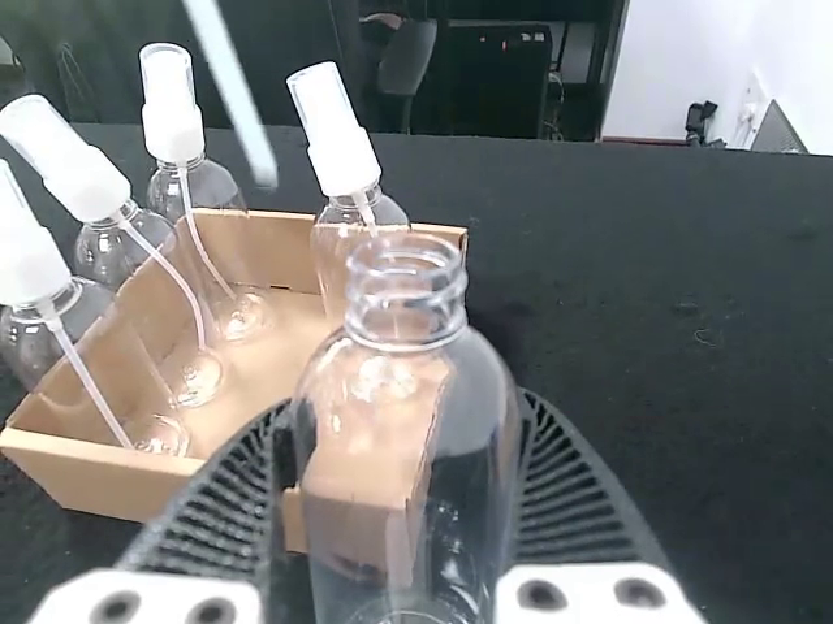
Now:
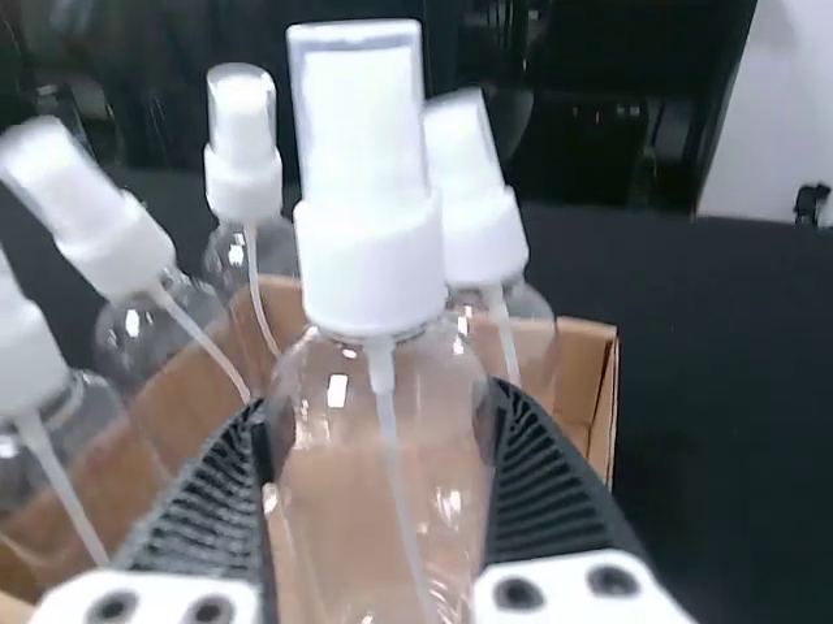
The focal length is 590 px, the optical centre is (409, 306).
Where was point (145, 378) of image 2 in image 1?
[119, 281]
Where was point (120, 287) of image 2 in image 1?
[95, 215]
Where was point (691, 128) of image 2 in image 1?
[593, 51]
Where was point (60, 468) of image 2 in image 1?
[71, 343]
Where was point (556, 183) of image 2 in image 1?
[470, 113]
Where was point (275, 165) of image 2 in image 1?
[197, 117]
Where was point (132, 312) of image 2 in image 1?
[104, 235]
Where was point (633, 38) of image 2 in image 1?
out of view
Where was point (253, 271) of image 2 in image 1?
[187, 201]
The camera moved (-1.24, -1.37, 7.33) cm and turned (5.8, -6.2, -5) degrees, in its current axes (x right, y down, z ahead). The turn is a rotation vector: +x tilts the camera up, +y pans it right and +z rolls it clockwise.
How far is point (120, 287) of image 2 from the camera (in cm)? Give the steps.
Same point in image 1: (95, 215)
Lens distortion: small
With the camera's turn undone = (95, 215) rotated by (-5.8, 6.2, 5) degrees = (182, 256)
Parallax in x = 182 - 120 = 62 px
Pixels from centre = 182 - 409 = -227 px
Depth = (focal length * move right - pixels from centre * move ahead) / parallax = (590 * (-1.24) - (-227) * 7.33) / 62 = (-731.6 - (-1663.91)) / 62 = 932.31 / 62 = 15.0 cm
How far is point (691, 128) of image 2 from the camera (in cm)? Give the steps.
Same point in image 1: (593, 51)
Lens distortion: small
With the camera's turn undone = (593, 51) rotated by (-5.8, 6.2, 5) degrees = (677, 130)
Parallax in x = 677 - 691 = -14 px
Pixels from centre = 677 - 409 = 268 px
Depth = (focal length * move right - pixels from centre * move ahead) / parallax = (590 * (-1.24) - 268 * 7.33) / (-14) = (-731.6 - 1964.44) / (-14) = -2696.04 / (-14) = 192.6 cm
